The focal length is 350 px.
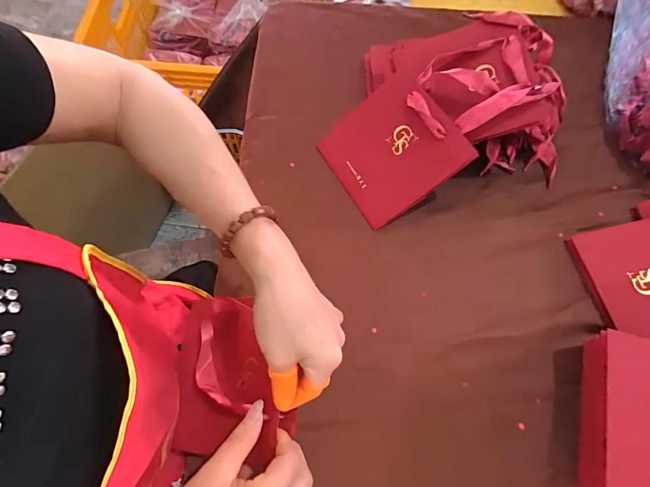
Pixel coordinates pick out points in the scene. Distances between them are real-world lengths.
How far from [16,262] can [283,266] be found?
14.1 cm

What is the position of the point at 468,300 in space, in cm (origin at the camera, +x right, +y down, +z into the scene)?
(16.0, 6.3, 38.9)

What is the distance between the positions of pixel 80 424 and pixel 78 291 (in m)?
0.07

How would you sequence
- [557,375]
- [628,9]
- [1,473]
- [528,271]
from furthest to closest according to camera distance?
[628,9] → [528,271] → [557,375] → [1,473]

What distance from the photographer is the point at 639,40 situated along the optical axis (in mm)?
478

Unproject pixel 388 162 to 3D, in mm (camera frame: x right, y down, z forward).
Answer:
(75, -96, 413)

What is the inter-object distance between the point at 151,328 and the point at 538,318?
0.39 m

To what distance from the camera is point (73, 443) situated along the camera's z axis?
17.0 centimetres

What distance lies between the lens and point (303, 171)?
1.457 feet

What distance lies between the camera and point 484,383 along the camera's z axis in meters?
0.36

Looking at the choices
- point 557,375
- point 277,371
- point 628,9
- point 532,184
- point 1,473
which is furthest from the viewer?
point 628,9

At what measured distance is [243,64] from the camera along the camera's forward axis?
0.71 meters

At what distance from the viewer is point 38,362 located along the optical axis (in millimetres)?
162

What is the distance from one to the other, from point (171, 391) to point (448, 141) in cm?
36.5

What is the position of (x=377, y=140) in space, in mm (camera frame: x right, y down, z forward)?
(63, -124, 417)

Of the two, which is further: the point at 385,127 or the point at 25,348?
the point at 385,127

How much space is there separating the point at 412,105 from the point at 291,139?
160 mm

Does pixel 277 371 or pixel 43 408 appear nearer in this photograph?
pixel 43 408

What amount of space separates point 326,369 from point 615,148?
1.649 ft

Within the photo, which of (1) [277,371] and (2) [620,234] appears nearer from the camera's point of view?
(1) [277,371]

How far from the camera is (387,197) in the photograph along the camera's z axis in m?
0.41

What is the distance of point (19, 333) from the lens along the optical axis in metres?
0.16

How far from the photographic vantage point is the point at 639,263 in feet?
1.28
